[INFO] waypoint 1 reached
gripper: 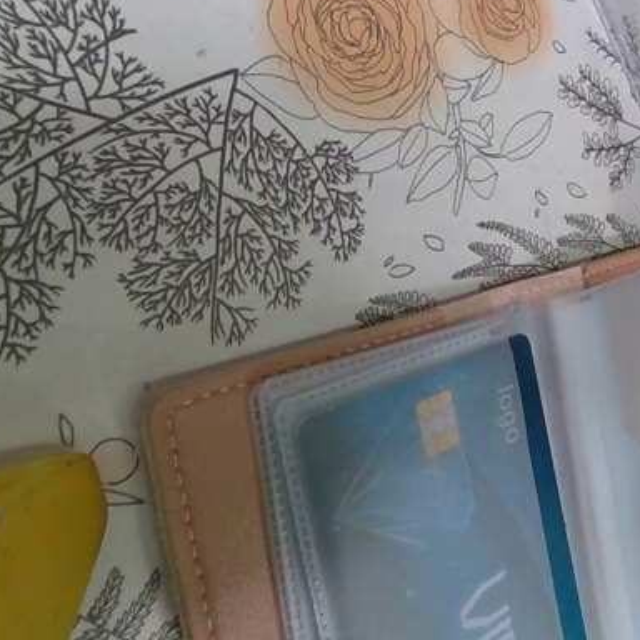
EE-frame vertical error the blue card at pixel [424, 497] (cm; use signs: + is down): +3
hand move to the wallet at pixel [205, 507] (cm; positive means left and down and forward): +4, +1, +1
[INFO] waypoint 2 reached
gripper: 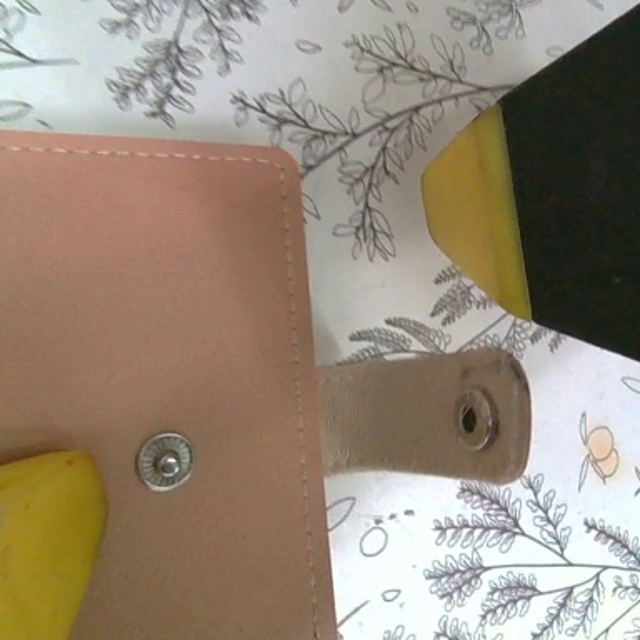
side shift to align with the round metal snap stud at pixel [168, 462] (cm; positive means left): +4
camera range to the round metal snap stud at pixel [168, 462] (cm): 10
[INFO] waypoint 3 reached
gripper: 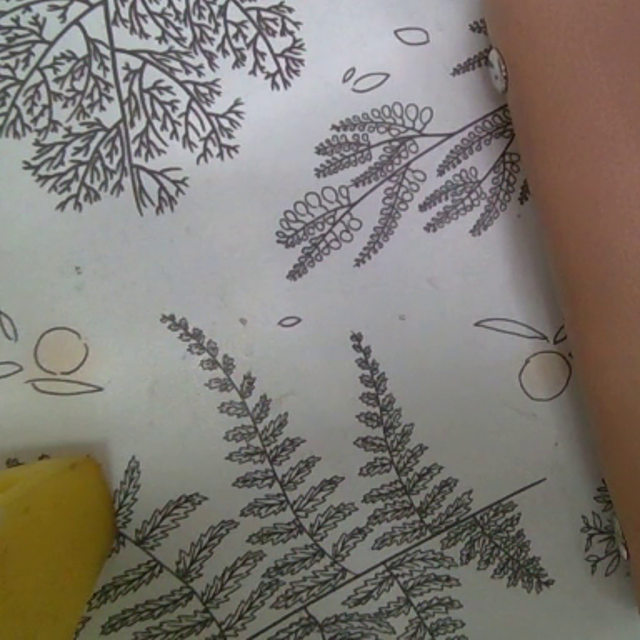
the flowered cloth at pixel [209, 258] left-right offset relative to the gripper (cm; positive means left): +3
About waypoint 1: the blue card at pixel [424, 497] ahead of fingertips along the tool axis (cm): 2
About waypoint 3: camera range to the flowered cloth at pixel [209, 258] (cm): 10
